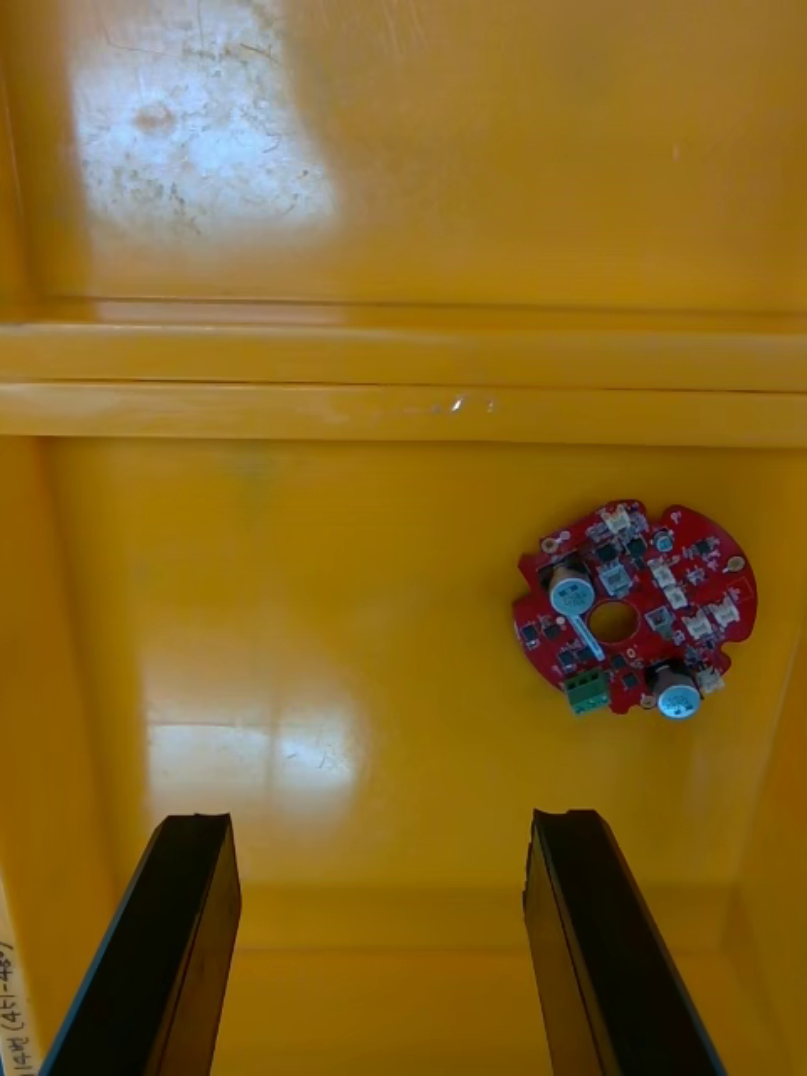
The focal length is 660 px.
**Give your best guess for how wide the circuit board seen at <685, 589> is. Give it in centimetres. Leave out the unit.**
9

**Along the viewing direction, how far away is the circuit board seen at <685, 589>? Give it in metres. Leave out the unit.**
0.25

